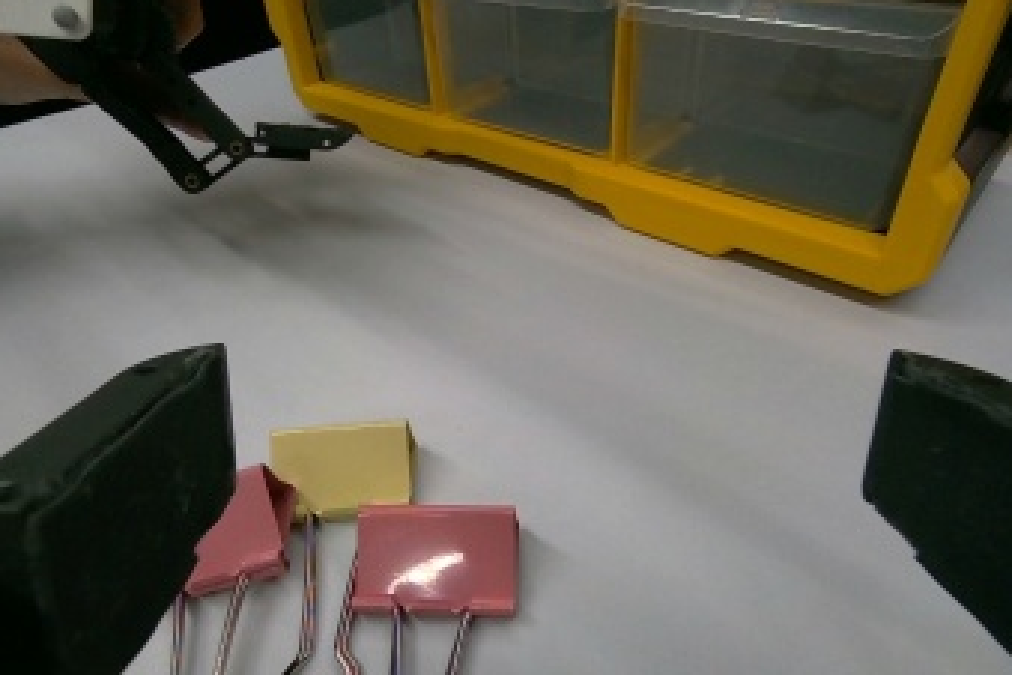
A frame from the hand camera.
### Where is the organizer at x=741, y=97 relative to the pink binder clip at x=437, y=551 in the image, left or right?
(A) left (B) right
B

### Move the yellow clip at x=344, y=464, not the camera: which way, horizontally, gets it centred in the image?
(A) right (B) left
A

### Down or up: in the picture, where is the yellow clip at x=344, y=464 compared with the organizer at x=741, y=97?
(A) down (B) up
A

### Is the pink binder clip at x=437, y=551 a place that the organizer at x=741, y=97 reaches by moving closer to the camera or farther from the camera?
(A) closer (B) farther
A

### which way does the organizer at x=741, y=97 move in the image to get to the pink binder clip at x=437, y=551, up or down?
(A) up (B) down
B

